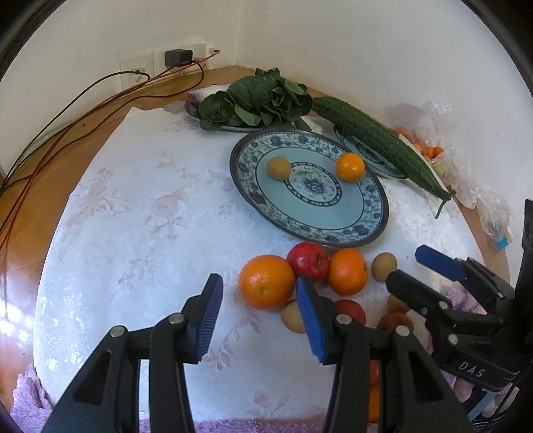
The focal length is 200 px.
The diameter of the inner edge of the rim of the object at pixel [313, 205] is 16.4 centimeters.
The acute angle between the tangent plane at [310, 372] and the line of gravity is 90°.
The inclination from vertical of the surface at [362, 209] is 80°.
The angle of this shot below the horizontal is 50°.
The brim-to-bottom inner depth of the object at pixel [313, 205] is 1.4 centimeters.
